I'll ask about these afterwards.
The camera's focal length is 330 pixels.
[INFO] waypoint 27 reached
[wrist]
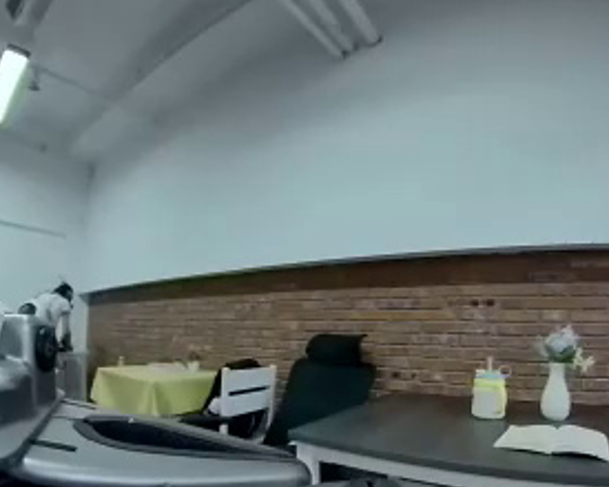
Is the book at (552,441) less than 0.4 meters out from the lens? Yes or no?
No
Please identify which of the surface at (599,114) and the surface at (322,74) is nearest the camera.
The surface at (599,114)
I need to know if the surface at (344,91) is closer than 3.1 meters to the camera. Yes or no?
Yes
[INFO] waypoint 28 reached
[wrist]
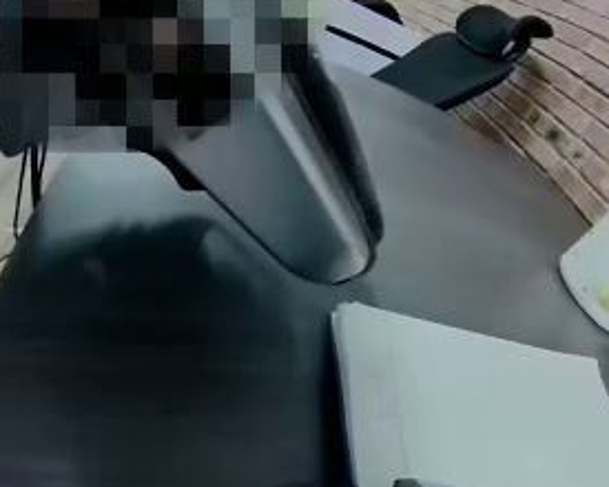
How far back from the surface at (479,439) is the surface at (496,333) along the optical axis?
0.08 meters
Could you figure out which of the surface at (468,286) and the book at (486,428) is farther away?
The surface at (468,286)
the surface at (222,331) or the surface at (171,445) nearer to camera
The surface at (171,445)
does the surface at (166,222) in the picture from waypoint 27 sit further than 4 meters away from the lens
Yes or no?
No
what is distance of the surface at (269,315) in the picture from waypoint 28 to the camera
0.16 meters
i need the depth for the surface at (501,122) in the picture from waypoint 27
1.42 meters
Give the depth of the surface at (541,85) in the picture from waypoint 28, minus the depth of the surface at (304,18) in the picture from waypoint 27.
-1.12 meters
